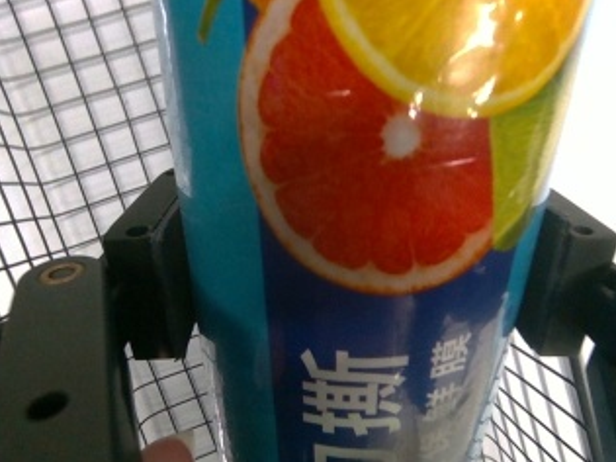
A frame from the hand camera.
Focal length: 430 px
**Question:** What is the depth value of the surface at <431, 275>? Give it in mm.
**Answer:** ~68 mm

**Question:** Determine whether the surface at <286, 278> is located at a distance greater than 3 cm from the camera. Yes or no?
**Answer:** yes

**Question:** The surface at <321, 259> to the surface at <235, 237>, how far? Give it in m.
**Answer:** ~0.015 m

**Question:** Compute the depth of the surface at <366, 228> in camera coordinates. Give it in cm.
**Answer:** ~6.4 cm

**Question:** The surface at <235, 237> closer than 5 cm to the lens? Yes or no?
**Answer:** no

